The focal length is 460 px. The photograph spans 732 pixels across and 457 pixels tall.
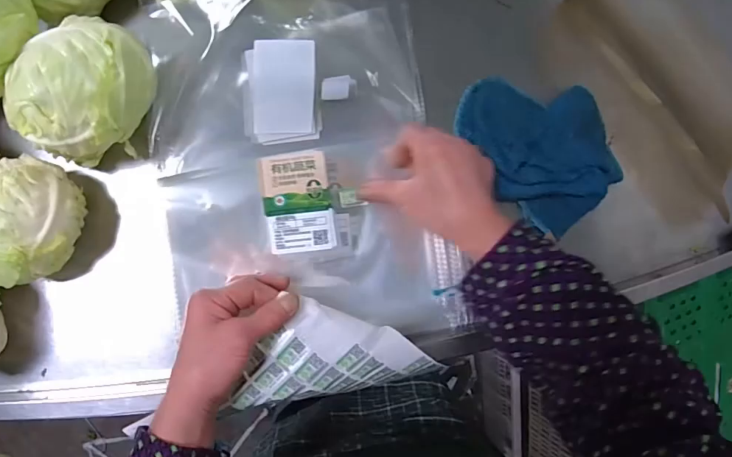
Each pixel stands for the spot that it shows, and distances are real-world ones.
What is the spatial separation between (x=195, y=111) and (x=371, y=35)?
0.197 m

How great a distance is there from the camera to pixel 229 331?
31.1cm

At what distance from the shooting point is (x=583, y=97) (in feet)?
1.577

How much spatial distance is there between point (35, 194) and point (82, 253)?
0.369 ft

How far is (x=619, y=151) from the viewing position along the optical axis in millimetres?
511

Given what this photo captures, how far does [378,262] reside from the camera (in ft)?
1.367

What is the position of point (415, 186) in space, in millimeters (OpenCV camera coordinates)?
(41, -35, 374)

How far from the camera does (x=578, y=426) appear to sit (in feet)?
0.978

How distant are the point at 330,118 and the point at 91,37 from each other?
28.7 centimetres

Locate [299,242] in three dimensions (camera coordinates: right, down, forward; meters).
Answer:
(-0.060, 0.013, 0.406)

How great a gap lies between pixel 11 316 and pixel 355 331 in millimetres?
360

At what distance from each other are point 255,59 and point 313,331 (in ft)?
0.790

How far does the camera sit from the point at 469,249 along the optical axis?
1.144 feet

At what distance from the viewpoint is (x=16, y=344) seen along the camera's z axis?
36.3cm

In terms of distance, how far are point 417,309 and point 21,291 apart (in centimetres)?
40.9

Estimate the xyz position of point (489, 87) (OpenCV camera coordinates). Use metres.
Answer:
(0.138, -0.156, 0.471)

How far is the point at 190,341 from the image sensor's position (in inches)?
12.25

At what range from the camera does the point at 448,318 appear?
1.423 feet
